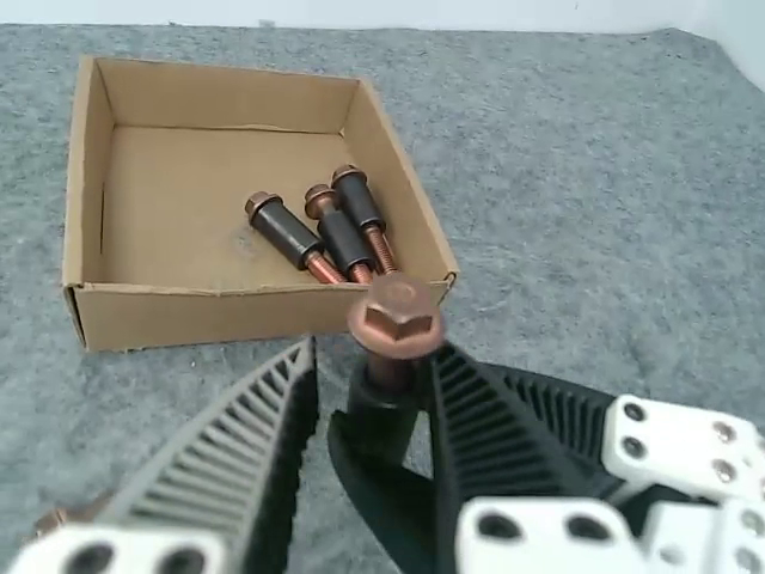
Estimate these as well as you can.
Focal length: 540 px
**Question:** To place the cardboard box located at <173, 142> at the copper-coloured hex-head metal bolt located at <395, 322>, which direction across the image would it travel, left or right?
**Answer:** right

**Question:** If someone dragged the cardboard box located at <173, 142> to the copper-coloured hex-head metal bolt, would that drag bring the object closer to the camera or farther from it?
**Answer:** closer

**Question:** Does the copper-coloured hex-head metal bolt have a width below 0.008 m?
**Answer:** no

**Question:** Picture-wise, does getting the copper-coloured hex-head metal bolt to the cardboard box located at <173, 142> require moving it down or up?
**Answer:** up

